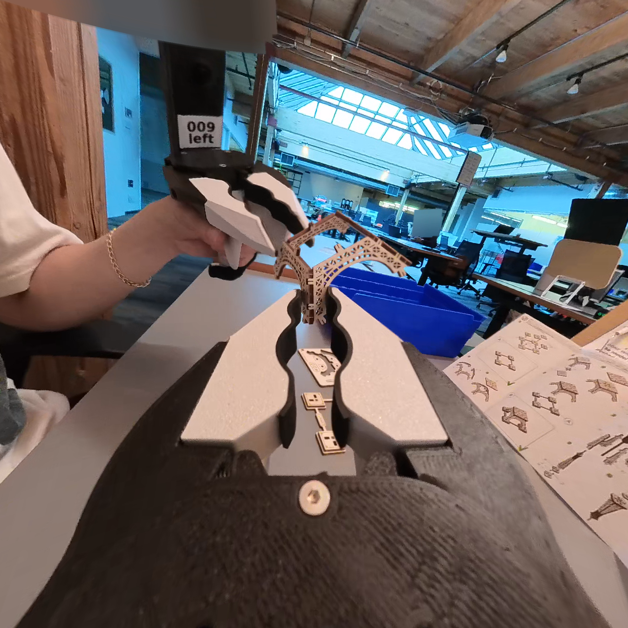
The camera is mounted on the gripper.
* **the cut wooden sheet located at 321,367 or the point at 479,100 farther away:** point at 479,100
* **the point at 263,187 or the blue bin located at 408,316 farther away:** blue bin located at 408,316
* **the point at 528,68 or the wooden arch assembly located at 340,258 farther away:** point at 528,68
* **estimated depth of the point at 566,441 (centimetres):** 31
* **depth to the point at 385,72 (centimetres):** 426
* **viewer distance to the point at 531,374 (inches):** 15
